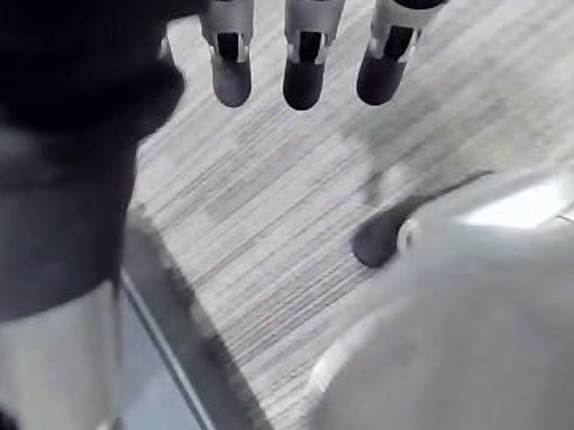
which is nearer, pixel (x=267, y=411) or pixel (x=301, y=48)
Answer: It's pixel (x=301, y=48).
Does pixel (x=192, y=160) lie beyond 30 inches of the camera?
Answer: No
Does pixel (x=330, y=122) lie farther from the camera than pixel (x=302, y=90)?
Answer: Yes
